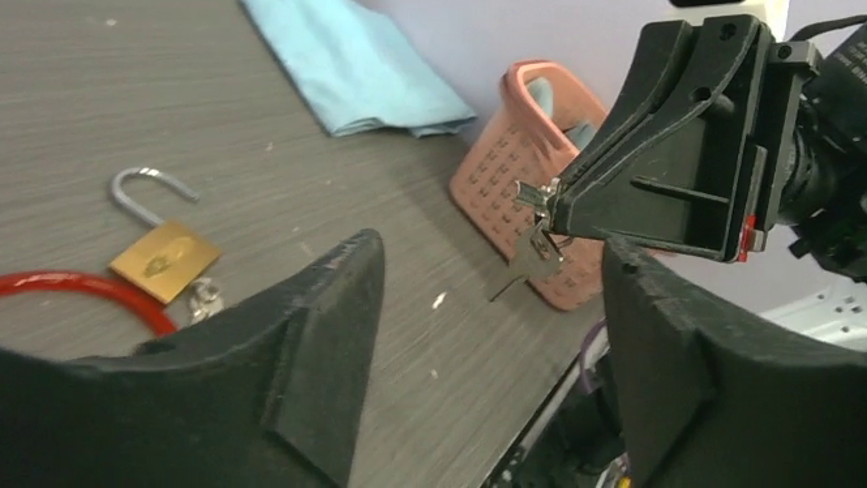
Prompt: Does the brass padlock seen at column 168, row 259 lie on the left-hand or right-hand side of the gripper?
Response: Left.

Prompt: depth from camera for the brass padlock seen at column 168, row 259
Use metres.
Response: 0.432 metres.

